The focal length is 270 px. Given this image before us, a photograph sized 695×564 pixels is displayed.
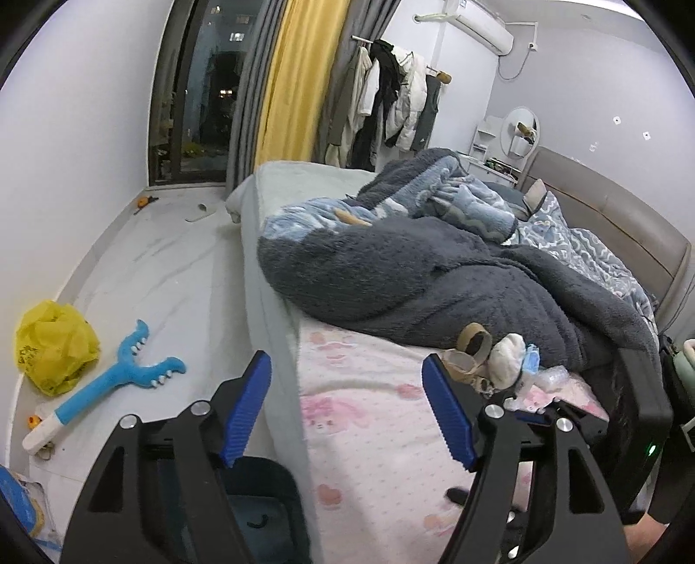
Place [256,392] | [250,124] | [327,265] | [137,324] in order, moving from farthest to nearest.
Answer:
[250,124] > [137,324] > [327,265] > [256,392]

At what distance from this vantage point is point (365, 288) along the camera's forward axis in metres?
0.295

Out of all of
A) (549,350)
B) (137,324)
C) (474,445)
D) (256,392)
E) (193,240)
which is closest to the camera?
(474,445)

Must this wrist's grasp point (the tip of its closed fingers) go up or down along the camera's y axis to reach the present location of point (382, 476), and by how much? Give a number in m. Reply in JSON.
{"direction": "down", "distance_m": 0.129}

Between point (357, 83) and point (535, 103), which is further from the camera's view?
point (535, 103)

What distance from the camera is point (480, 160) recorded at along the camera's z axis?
215.6cm

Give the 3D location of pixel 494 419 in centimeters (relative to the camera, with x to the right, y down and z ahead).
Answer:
(4.6, 4.1, 6.6)

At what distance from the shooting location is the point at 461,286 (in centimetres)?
34.1

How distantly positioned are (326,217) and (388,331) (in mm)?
250

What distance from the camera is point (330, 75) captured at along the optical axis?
1438 millimetres

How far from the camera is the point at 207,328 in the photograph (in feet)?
2.692

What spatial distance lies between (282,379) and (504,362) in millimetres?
279

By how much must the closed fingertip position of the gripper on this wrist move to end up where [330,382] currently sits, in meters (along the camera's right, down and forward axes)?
(-0.015, 0.062, 0.133)

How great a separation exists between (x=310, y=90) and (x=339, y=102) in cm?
25.4

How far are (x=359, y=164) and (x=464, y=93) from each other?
1.424m

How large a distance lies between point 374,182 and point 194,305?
0.761 metres

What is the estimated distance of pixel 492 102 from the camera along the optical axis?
191.9 centimetres

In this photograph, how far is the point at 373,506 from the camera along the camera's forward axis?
168 millimetres

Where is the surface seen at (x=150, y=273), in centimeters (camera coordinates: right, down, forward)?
(-87.1, -6.2, 96.0)

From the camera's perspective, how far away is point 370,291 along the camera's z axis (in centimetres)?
29.8

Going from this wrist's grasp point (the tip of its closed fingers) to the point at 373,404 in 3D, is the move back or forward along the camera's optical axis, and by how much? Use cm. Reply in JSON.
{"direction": "forward", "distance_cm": 11.7}

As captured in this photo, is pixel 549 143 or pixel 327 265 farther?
pixel 549 143

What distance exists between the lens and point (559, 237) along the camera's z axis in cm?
81.8

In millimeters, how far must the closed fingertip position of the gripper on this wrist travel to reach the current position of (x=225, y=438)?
76

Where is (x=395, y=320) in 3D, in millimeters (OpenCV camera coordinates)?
(59, 39, 311)

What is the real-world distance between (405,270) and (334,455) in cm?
21.3

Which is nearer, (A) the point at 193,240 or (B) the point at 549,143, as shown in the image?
(A) the point at 193,240
